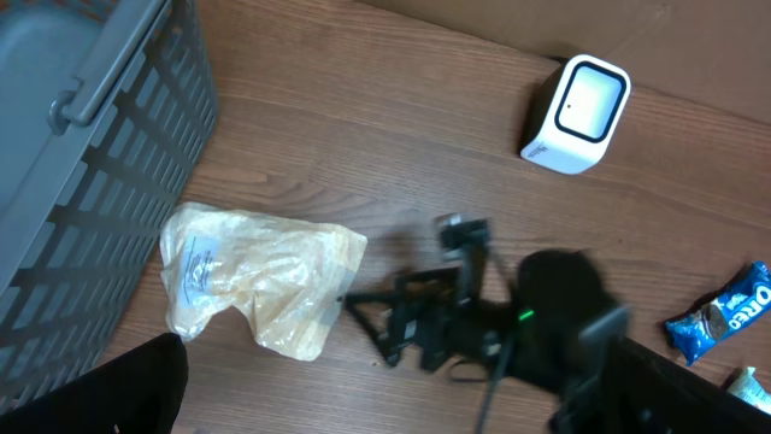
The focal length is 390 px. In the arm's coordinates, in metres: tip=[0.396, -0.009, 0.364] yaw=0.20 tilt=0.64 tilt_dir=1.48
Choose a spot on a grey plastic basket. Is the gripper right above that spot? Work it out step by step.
Grey plastic basket: at (109, 97)
Going straight down, the gripper lands at: (319, 295)
Error right in the picture ~ -0.117 m
Error up in the picture ~ 0.106 m
Picture right, in the arm's axes = (cos(yaw), sin(yaw)) = (cos(0.20), sin(0.20)) = (0.980, 0.199)
Picture up, in the arm's axes = (-sin(yaw), cos(yaw)) = (-0.199, 0.980)
Move = error right * picture right + error up * picture up = -0.117 * (0.980, 0.199) + 0.106 * (-0.199, 0.980) = (-0.136, 0.081) m
Goal = tip + move = (0.396, -0.009) + (-0.136, 0.081) = (0.260, 0.072) m
Length of the move = sqrt((-0.136)**2 + 0.081**2) = 0.158 m
Lined up (within 0.02 m)? 0.158 >= 0.02, so no
